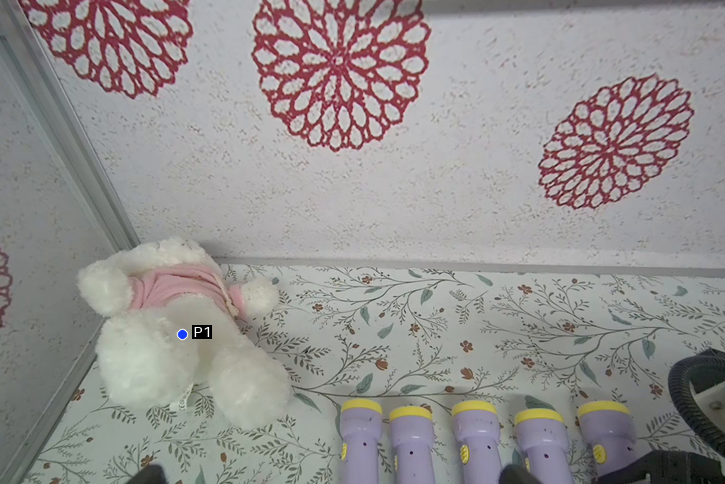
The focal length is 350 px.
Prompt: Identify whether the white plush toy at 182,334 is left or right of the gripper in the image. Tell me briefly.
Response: From what I can see, left.

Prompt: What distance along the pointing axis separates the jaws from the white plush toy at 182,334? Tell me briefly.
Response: Approx. 182 mm.

